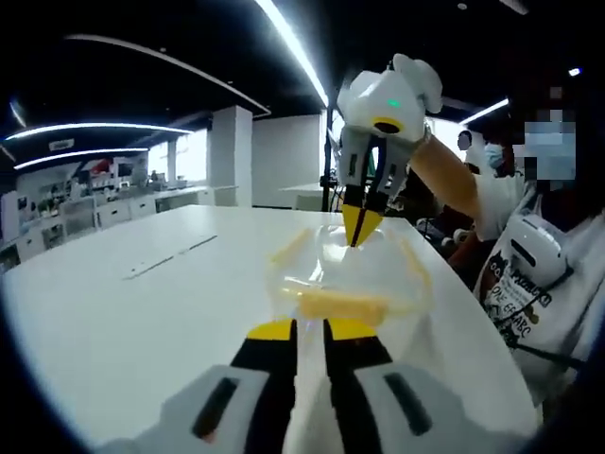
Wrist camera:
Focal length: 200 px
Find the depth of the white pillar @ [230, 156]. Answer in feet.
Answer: Approximately 13.3 ft
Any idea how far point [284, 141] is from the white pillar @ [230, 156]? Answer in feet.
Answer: Approximately 4.9 ft
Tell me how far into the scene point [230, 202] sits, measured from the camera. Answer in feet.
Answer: Approximately 13.5 ft
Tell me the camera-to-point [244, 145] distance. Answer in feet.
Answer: Approximately 14.1 ft
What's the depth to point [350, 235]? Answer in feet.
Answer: Approximately 0.7 ft
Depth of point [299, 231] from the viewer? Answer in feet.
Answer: Approximately 1.9 ft
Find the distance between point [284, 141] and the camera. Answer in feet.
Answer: Approximately 15.8 ft
